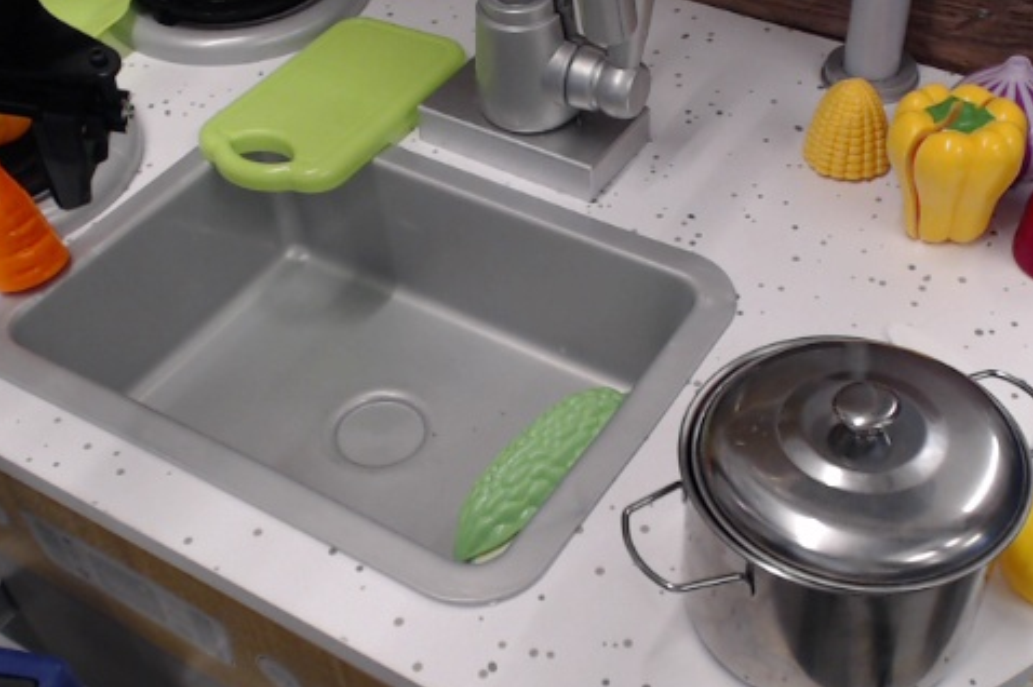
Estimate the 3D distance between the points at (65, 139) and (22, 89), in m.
0.02
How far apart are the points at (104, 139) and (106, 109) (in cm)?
3.9
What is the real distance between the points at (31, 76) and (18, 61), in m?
0.02
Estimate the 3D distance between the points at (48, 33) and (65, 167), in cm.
4.6
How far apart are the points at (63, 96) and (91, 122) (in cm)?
1.3
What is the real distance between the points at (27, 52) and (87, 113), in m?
0.03
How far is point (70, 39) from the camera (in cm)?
41.2
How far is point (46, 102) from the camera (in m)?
0.42
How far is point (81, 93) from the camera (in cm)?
41.8
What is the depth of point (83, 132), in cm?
42.3
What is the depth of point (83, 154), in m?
0.43
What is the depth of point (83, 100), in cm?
41.8
